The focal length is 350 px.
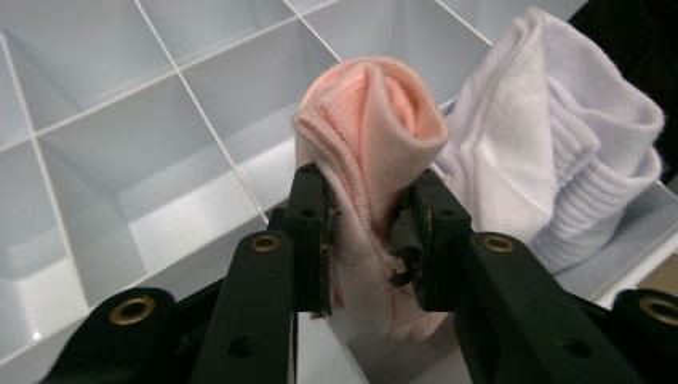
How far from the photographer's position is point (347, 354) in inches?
5.79

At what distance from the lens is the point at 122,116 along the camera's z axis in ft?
0.497

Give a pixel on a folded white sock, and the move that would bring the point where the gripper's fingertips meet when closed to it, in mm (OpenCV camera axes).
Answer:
[552, 160], offset (57, -17, -5)

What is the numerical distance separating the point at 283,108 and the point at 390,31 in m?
0.078

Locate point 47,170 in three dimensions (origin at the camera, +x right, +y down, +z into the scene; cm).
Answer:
(-11.1, -0.8, 13.1)

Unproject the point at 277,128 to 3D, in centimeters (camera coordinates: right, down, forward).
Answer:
(-3.6, -3.7, 20.2)

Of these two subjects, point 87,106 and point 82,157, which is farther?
point 87,106

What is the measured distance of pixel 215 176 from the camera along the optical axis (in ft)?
0.622

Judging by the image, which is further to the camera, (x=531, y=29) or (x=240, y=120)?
(x=240, y=120)

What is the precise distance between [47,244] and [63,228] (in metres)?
0.076

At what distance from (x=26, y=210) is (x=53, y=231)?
19 millimetres

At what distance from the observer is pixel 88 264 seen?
0.399 feet

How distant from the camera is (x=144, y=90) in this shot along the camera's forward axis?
147 mm

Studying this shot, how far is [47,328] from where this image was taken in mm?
158

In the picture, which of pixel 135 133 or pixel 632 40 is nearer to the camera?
pixel 632 40

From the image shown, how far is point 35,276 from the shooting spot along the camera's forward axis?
0.552 feet

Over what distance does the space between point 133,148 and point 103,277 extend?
6.8 cm

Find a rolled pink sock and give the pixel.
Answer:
(376,127)

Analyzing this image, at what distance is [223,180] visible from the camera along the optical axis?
0.619 feet
